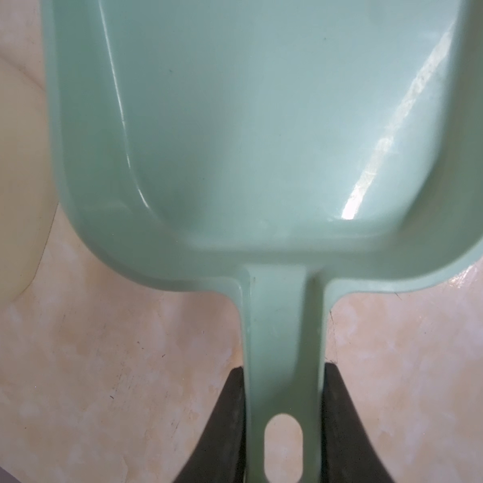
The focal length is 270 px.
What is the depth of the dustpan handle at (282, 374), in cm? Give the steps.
True size ≈ 2.2 cm
Edges: (244, 374), (323, 374)
Size in the image = 323 − 244 = 79 px
Depth = focal length × true size ÷ size in the image = 270 × 2.2 ÷ 79 = 7.5 cm
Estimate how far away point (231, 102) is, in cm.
9.9
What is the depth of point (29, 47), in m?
0.197
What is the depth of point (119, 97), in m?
0.103
